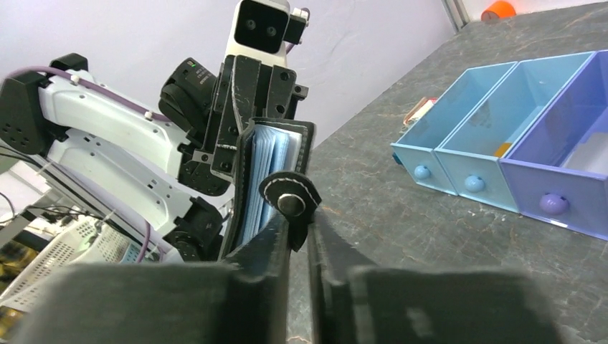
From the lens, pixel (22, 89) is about 13.6 in away.
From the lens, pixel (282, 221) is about 4.5 in away.
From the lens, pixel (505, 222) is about 12.4 in away.
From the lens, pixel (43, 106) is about 14.5 in away.
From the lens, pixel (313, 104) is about 31.5 in away.
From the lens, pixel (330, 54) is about 30.2 in away.
